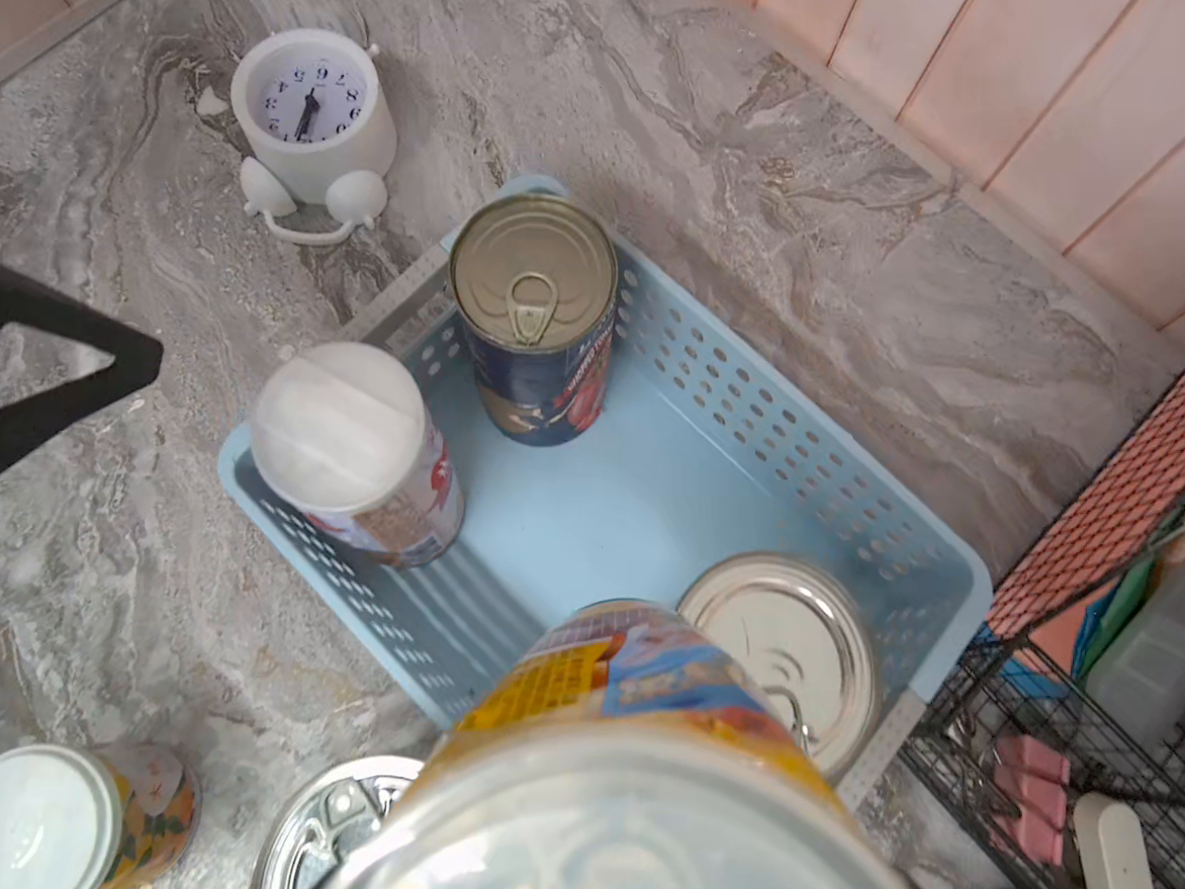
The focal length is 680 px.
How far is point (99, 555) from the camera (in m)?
0.369
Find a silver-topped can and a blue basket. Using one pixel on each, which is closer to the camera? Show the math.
Silver-topped can: pixel (533, 260), depth: about 30.5 cm
Blue basket: pixel (708, 471), depth: about 40.0 cm
Depths: 30.5 < 40.0
Answer: silver-topped can
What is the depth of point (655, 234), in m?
0.445
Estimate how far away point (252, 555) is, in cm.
37.4
